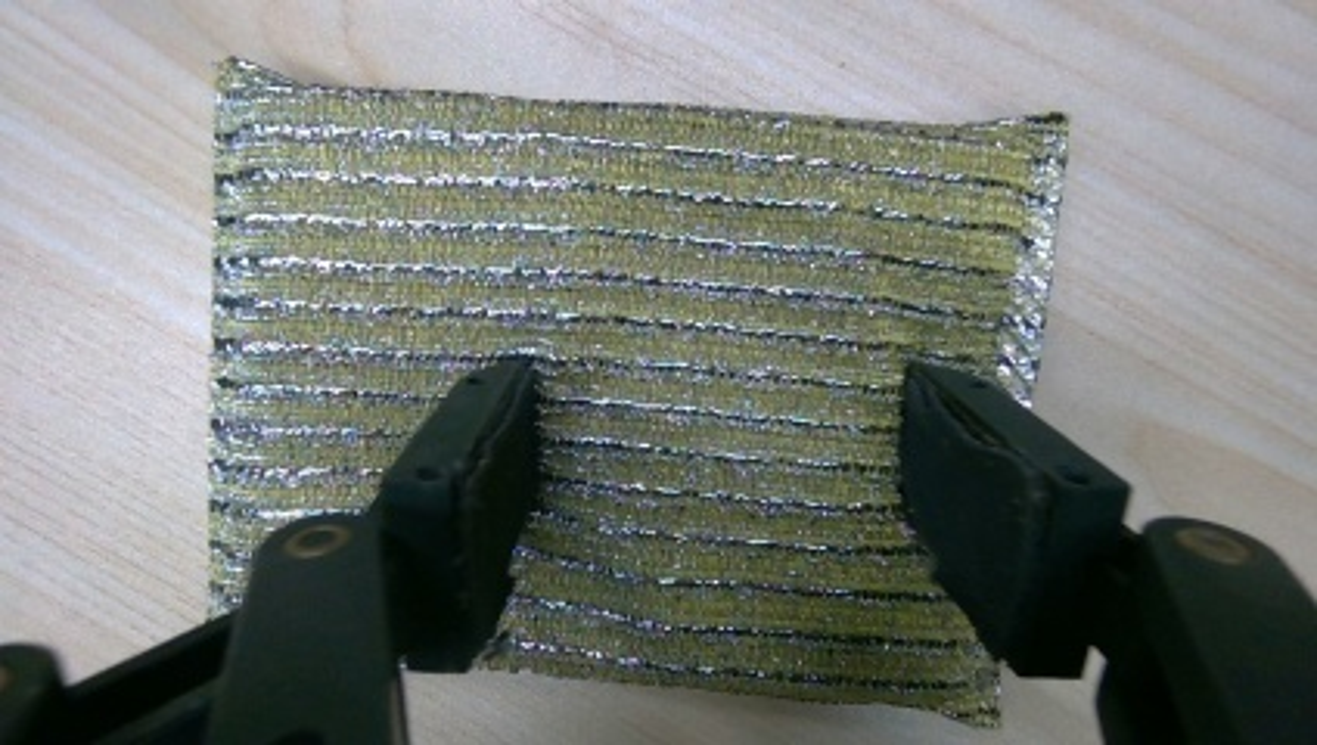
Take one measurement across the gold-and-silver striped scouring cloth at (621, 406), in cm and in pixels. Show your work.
Real span ≈ 8.3 cm
Edges: (603, 677), (642, 108)
Span in pixels = sqrt((642 - 603)^2 + (677 - 108)^2) = 570 px
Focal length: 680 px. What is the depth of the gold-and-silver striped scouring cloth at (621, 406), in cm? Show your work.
Distance = focal length * real span / span in pixels = 680 * 8.3 / 570 = 9.9 cm
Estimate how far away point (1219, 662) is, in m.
0.051
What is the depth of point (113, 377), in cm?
11.8
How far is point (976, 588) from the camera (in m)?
0.075
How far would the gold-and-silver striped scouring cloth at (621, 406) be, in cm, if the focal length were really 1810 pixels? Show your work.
Distance = focal length * real span / span in pixels = 1810 * 8.3 / 570 = 26.4 cm
